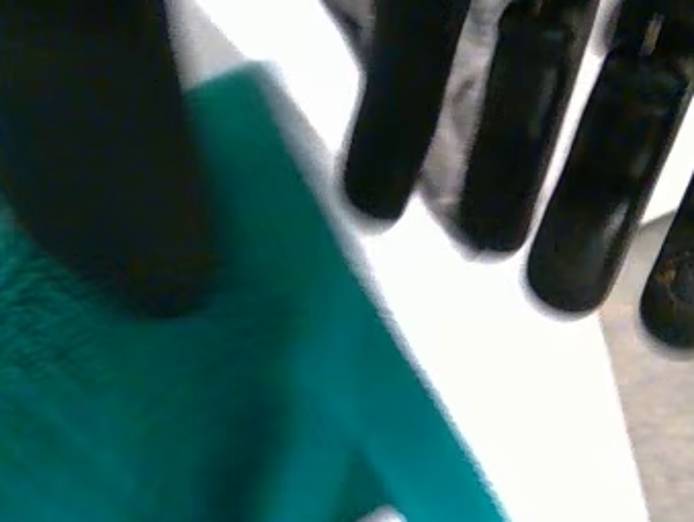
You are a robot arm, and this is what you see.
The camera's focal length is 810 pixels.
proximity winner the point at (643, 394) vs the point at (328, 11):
The point at (328, 11).
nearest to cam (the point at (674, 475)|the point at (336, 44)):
The point at (336, 44).
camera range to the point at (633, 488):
64.9 cm.
